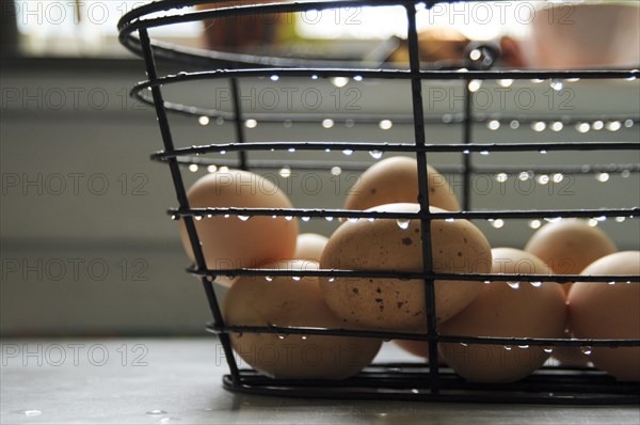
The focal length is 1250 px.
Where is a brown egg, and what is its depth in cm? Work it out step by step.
Pixel: (401, 257)
Opposite edges: (320, 281), (489, 255)
Size in the image = sqrt((489 - 320)^2 + (281 - 255)^2) = 171 px
Real size ≈ 5.7 cm
Depth = focal length * real size / size in the image = 1250 * 5.7 / 171 = 41.7 cm
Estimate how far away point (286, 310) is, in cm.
44.4
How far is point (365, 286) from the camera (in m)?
0.416
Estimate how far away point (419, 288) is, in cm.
41.6
